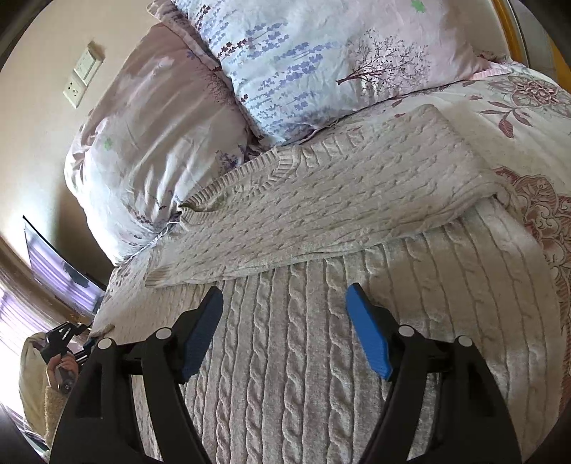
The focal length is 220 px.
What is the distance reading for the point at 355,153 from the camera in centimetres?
20.2

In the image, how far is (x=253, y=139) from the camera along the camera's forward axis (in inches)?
12.74

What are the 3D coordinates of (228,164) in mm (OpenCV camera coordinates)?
(-84, -100, 309)

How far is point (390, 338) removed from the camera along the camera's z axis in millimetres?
69

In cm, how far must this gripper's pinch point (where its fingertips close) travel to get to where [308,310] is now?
1.8

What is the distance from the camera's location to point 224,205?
299 millimetres

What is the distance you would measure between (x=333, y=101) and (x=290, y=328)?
0.892ft

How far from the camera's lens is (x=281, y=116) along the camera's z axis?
0.27m

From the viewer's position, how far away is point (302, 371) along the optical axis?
105 mm

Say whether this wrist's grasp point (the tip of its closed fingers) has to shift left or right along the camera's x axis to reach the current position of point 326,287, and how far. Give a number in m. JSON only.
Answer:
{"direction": "right", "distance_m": 0.025}

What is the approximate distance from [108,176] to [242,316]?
359mm

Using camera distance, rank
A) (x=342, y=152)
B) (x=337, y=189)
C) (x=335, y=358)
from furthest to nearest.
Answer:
1. (x=342, y=152)
2. (x=337, y=189)
3. (x=335, y=358)

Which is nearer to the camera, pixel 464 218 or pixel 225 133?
pixel 464 218

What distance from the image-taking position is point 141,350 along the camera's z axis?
63 mm

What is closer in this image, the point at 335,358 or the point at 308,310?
the point at 335,358

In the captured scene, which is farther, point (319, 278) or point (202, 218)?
point (202, 218)

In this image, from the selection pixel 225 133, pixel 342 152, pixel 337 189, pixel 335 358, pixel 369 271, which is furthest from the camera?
pixel 225 133

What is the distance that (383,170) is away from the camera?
0.16 m

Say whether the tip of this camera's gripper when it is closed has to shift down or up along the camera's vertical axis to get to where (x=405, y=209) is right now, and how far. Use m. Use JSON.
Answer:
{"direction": "up", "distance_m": 0.051}

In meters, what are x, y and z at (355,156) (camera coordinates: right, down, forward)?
(0.069, -0.075, 0.200)

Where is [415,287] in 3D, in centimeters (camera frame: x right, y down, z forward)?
(7.1, 3.0, 10.2)

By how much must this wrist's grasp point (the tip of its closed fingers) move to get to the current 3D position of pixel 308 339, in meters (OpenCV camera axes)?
(0.012, 0.026, -0.012)

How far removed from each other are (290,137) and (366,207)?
19.5 cm

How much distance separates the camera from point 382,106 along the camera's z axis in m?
0.25

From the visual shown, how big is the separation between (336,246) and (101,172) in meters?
0.42

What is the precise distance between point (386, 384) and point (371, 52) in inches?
12.82

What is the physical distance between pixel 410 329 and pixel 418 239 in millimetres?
66
